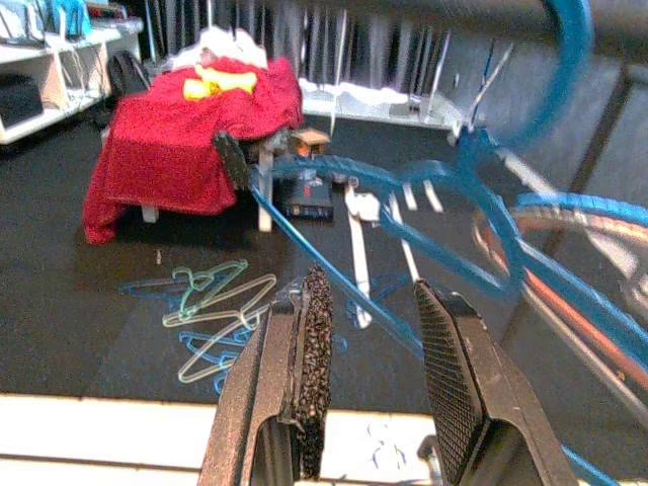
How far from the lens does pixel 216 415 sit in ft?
0.230

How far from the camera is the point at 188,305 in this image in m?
1.163

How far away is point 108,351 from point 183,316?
19.8cm

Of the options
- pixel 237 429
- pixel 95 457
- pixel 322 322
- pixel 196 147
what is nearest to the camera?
pixel 237 429

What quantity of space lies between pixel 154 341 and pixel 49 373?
0.230 meters

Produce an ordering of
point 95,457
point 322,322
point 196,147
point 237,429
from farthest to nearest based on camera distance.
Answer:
point 196,147, point 95,457, point 322,322, point 237,429

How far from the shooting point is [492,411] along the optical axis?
2.67 inches

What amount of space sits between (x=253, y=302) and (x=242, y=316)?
0.210 feet

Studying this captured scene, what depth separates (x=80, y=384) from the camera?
36.39 inches

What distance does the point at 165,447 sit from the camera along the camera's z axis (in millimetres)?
842

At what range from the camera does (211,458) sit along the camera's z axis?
63 millimetres

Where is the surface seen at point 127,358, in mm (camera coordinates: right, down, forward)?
(-480, 292, 992)

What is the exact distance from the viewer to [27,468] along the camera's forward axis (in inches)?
30.89

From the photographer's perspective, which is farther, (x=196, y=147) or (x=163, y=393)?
(x=196, y=147)

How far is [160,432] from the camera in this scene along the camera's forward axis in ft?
2.835

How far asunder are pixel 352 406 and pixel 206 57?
1326 mm

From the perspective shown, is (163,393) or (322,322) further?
(163,393)

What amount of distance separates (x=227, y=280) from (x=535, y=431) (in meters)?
1.251

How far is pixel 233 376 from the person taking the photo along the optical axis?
0.252 ft

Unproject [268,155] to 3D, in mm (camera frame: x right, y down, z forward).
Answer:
(-185, -277, 1363)

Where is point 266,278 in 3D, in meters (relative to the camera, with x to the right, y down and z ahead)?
(-0.182, 0.127, 1.295)

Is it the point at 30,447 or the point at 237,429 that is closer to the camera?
the point at 237,429

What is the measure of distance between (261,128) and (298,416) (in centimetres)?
124.9
